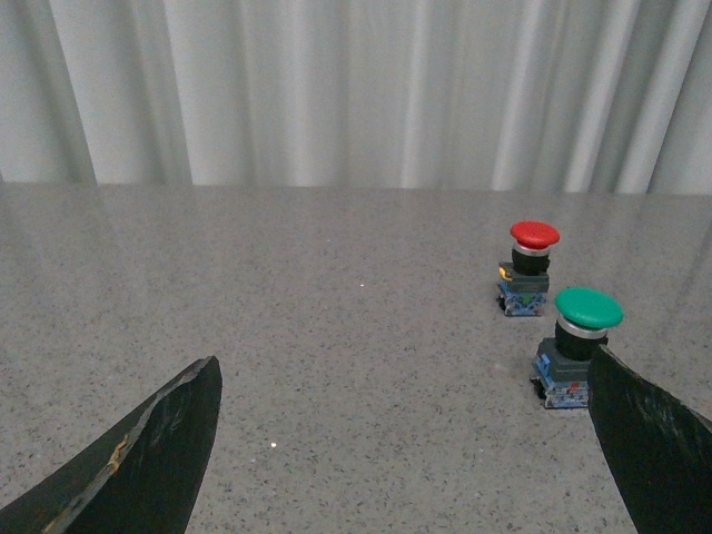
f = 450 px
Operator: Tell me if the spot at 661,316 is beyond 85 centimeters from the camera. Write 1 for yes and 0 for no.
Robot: 0
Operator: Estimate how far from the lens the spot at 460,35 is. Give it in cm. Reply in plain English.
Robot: Seen from the camera, the spot at 460,35 lies at a depth of 59.3 centimeters.
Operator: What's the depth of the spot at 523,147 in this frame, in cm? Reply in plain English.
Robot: The spot at 523,147 appears at a camera distance of 65.3 centimeters.
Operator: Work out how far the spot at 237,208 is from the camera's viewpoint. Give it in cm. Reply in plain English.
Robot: In camera coordinates, the spot at 237,208 has a depth of 60.6 centimeters.
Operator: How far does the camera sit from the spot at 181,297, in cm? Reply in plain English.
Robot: Measured from the camera, the spot at 181,297 is 40.6 centimeters away.
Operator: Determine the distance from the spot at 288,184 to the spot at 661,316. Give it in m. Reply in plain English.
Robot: The spot at 661,316 lies at a distance from the spot at 288,184 of about 0.512 meters.
